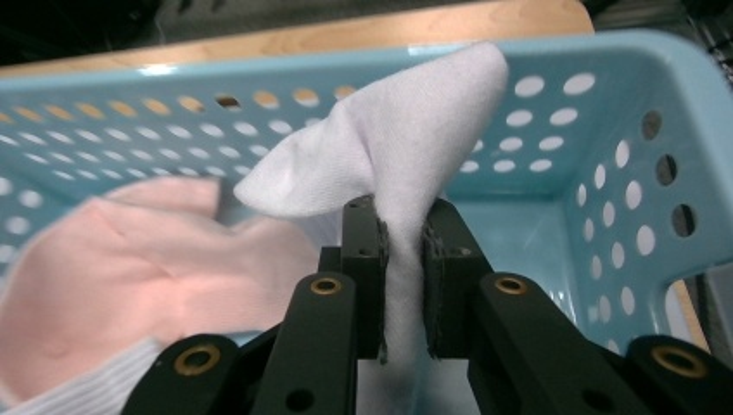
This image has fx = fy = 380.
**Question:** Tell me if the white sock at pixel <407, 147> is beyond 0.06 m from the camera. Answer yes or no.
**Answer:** Yes.

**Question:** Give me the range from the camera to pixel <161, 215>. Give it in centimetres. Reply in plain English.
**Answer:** Pixel <161, 215> sits 15.5 cm from the camera.

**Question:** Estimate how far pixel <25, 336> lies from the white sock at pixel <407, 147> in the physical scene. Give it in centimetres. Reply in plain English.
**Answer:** The distance from the white sock at pixel <407, 147> to pixel <25, 336> is 16.8 cm.

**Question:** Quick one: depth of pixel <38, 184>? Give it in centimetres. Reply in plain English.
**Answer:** Looking through the camera, pixel <38, 184> is about 19.9 cm away.

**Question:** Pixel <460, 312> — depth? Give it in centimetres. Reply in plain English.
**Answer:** Seen from the camera, pixel <460, 312> lies at a depth of 7.8 cm.

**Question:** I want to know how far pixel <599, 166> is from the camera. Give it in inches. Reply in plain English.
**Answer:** The depth of pixel <599, 166> is 5.4 in.

